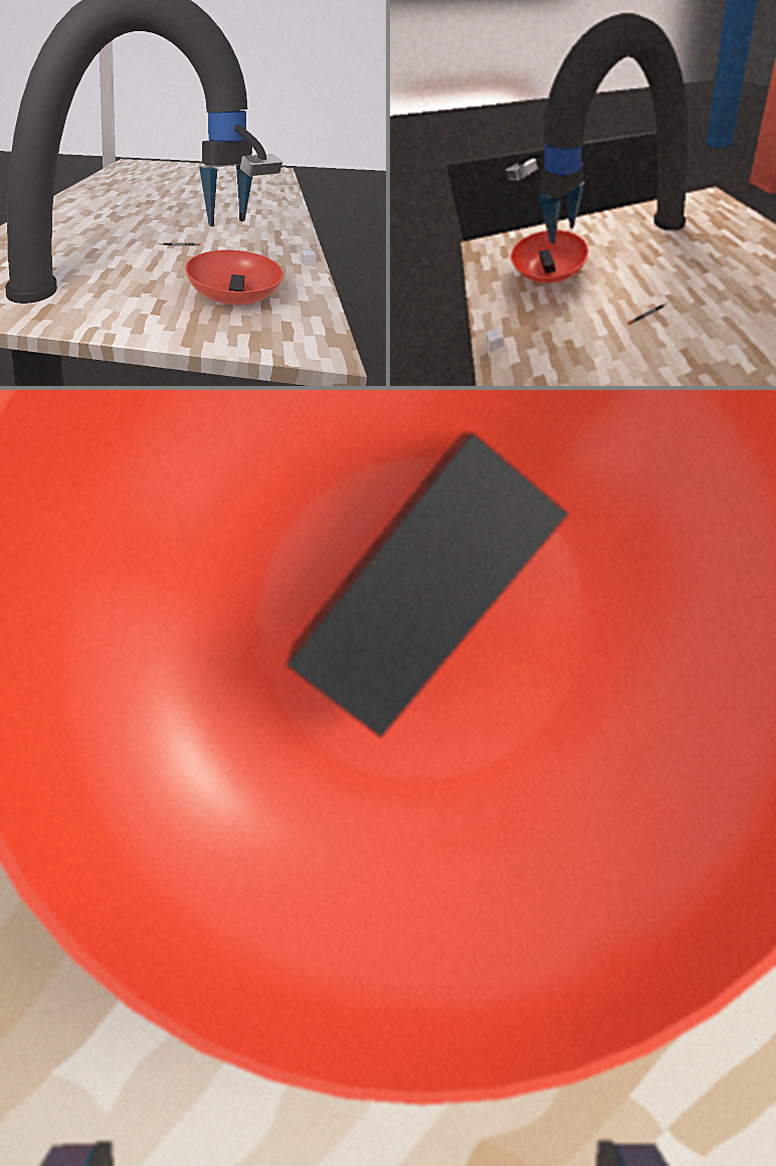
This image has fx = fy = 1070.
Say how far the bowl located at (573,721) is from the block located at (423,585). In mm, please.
57 mm
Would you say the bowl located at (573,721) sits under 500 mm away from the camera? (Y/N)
Y
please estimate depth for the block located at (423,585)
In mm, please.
212 mm
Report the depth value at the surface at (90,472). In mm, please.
208 mm
